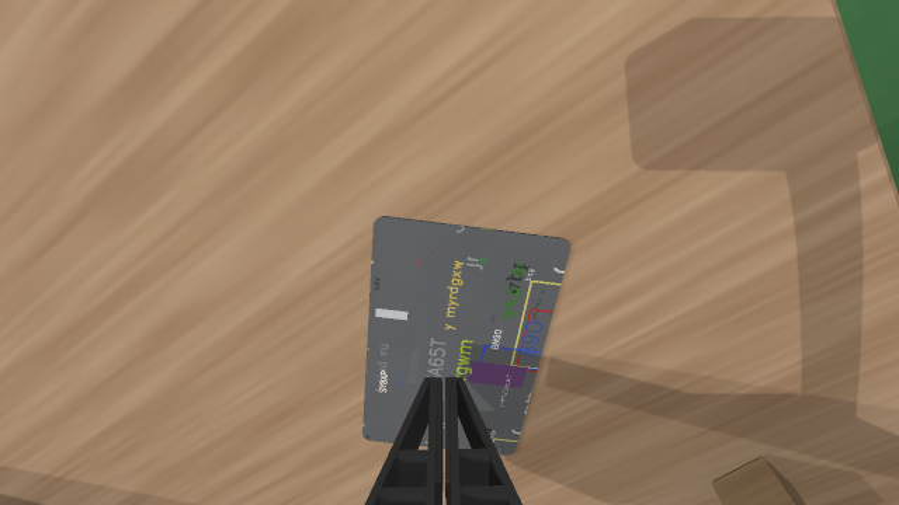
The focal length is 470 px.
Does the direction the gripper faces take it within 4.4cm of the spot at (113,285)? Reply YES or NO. NO
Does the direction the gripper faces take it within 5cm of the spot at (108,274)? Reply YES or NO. NO
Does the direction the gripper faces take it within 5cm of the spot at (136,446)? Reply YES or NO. NO
